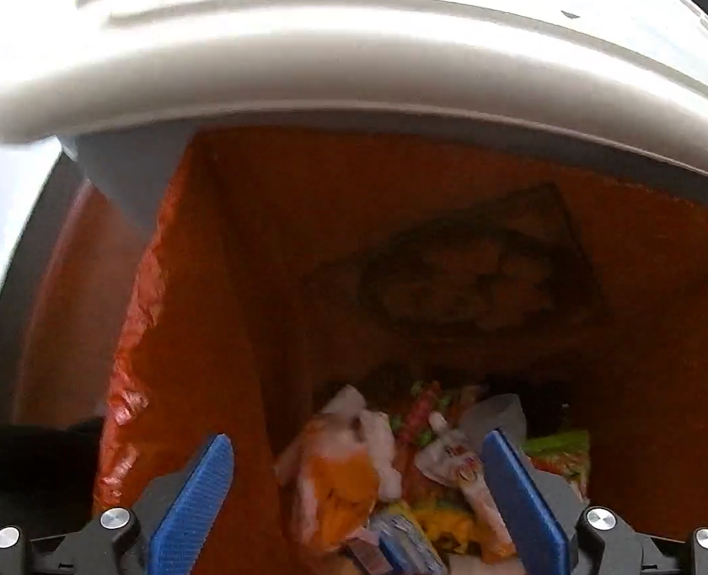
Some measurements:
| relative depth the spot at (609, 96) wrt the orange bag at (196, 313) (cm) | -4 |
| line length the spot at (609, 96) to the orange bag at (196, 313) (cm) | 18 |
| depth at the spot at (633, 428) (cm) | 29 |
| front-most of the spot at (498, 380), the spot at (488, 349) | spot at (488, 349) |
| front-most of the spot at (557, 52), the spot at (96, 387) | spot at (557, 52) |
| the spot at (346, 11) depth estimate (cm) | 12 |
